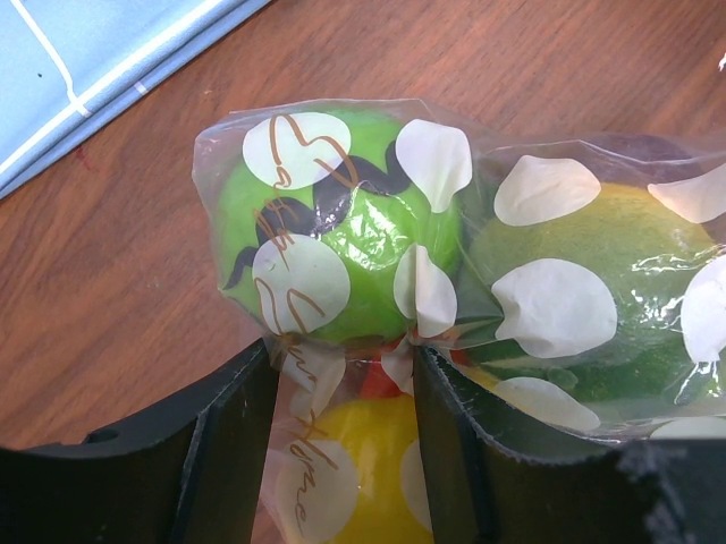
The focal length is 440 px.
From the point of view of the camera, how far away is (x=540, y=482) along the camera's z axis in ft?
0.145

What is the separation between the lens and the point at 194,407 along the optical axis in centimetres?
8.6

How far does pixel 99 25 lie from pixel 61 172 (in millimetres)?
63

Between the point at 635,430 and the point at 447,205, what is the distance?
8.2 cm

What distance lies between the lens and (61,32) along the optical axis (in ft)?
0.590

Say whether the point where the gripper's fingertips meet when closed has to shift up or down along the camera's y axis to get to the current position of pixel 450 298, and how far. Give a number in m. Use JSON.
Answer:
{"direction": "up", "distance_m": 0.018}

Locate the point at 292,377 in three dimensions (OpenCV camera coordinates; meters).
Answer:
(-0.025, 0.033, 0.141)

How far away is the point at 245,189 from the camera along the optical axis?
0.118m

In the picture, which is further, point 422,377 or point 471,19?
point 471,19

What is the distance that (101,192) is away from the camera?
19.1 centimetres

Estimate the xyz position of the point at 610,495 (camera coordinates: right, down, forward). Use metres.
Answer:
(0.020, 0.019, 0.037)

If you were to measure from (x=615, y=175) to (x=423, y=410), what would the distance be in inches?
3.44

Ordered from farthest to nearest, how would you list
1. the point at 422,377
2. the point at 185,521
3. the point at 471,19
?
1. the point at 471,19
2. the point at 422,377
3. the point at 185,521

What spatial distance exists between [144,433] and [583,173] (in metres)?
0.125

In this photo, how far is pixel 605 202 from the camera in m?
0.120

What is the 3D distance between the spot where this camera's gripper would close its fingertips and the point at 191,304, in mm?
89

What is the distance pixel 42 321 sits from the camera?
19.8 centimetres

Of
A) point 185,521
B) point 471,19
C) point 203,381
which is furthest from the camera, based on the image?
point 471,19

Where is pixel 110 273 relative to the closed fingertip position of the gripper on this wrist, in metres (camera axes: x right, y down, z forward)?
(-0.108, -0.025, 0.048)

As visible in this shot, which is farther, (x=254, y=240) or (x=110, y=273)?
(x=110, y=273)

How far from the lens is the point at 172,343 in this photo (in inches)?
7.90

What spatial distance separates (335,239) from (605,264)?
7.0 cm

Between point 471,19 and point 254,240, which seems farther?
point 471,19

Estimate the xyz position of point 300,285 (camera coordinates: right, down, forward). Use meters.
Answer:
(-0.018, 0.002, 0.116)

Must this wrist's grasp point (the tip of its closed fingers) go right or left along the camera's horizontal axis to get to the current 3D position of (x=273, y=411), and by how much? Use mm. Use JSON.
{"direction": "left", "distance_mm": 22}

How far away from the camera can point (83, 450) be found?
0.184 feet

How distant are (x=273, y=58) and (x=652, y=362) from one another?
0.176 m
